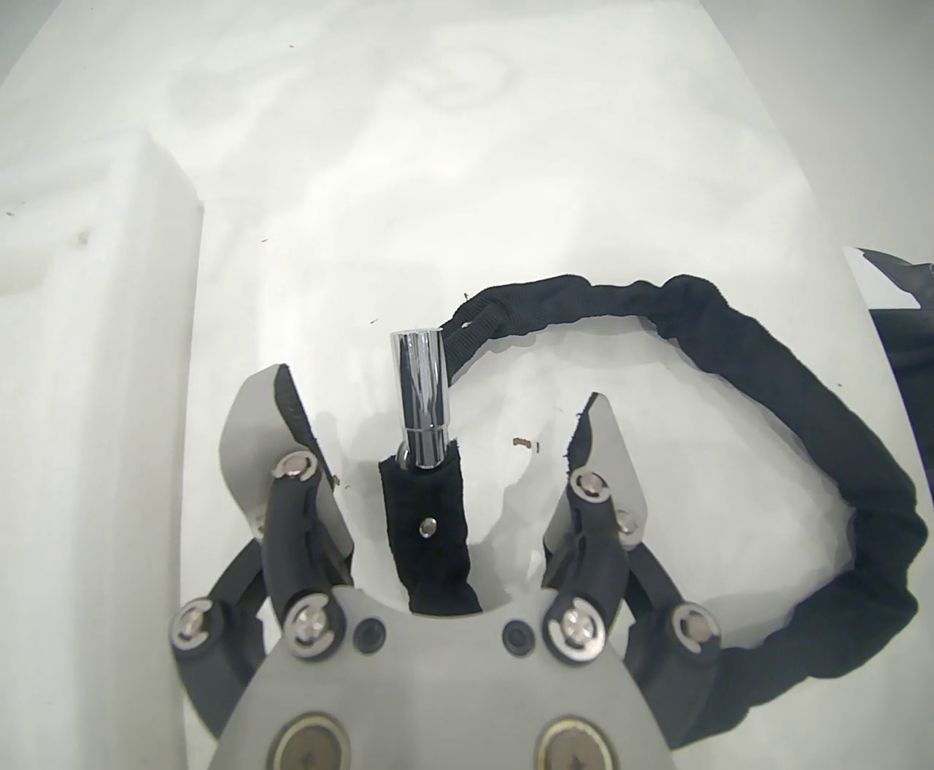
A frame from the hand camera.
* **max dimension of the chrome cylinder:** 4.6 centimetres
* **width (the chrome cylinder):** 1.6 centimetres
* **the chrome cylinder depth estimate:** 11.3 centimetres
